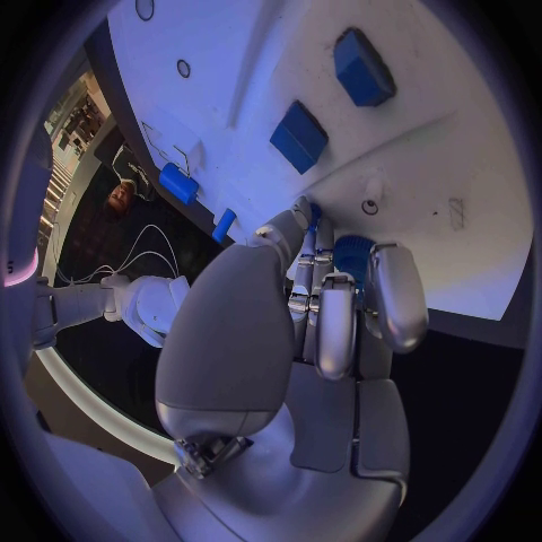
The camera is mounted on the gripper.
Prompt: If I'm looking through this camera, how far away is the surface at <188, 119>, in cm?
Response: Around 9.6 cm.

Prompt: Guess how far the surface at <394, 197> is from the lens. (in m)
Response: I'd say 0.069 m.

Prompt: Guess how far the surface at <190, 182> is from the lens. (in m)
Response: Roughly 0.196 m.

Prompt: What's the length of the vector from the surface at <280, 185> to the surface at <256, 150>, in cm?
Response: Roughly 3.0 cm in a straight line.

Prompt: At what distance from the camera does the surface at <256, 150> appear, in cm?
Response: Approximately 9.8 cm.

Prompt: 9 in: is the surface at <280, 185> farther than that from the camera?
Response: no

